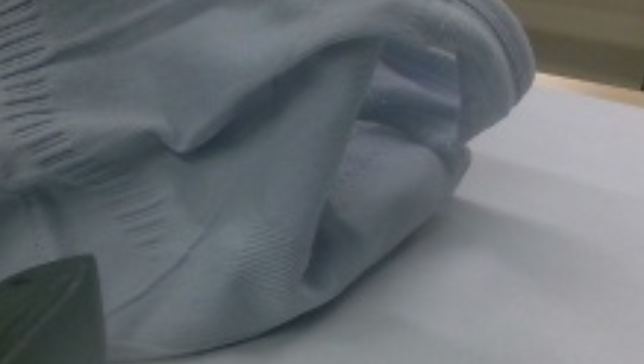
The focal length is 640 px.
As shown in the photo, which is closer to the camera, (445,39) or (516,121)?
(445,39)

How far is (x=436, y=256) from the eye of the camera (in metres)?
0.269

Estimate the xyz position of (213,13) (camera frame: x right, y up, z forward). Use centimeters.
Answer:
(-3.6, 5.5, 21.9)

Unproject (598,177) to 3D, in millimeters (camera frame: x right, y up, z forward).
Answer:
(147, 2, 332)

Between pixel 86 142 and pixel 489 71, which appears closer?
pixel 86 142

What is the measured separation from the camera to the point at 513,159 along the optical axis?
1.167 ft

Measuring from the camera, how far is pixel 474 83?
0.250 metres

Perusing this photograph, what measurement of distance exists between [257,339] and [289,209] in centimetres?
4.9

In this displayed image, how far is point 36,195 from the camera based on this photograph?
0.220 m

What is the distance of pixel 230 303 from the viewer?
0.709 feet

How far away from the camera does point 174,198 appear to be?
224 millimetres

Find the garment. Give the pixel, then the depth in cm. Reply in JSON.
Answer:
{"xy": [201, 133], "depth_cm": 21.5}

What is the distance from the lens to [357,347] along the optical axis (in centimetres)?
22.0

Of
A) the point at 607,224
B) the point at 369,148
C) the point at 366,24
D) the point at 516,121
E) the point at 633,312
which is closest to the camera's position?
the point at 366,24

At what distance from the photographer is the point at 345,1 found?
21.1 centimetres

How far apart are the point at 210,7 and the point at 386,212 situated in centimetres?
9.9

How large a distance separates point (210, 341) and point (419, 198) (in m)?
0.101

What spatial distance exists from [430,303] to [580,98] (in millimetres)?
265
